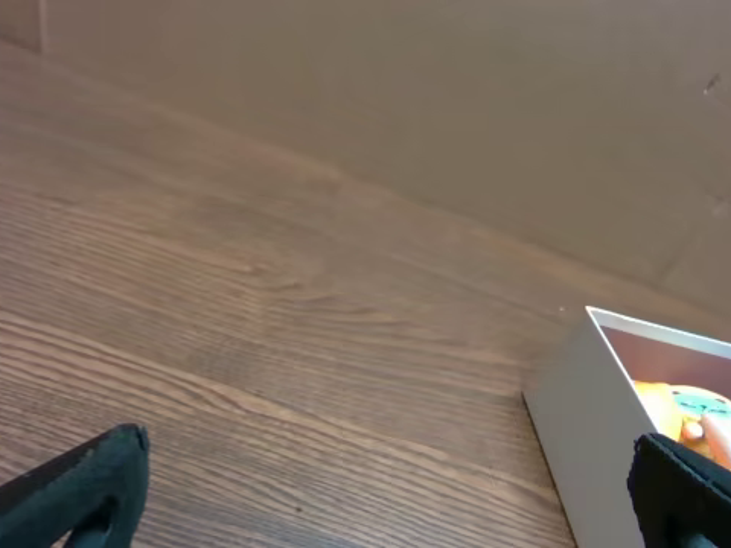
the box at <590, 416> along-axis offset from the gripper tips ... 167mm.
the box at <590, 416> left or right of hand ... Right.
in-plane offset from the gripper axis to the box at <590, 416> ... 122mm right / 142mm down.
